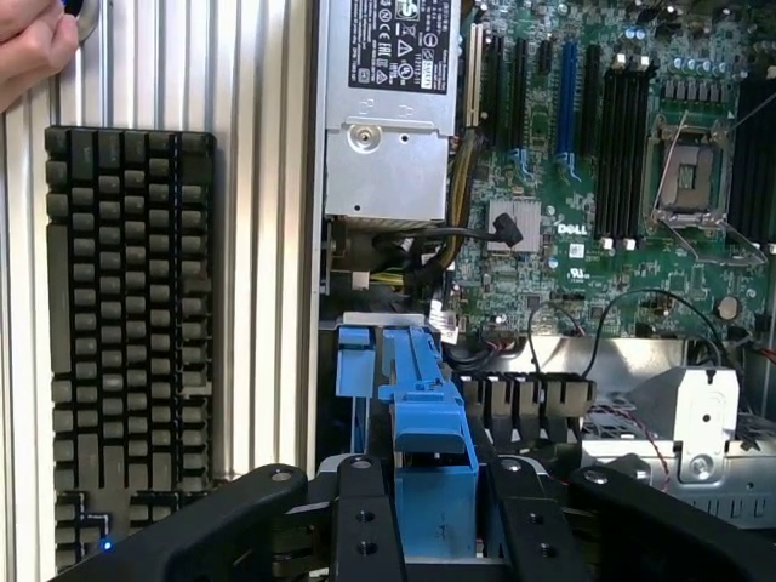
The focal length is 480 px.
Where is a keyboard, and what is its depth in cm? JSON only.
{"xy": [126, 327], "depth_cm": 37.1}
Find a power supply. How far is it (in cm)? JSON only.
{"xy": [388, 147], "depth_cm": 24.4}
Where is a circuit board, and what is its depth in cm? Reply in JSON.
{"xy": [560, 197], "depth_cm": 40.8}
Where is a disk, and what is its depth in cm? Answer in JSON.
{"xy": [431, 467], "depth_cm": 11.7}
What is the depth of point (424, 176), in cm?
24.7
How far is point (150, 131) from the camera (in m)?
0.367
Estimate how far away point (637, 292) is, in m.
0.423
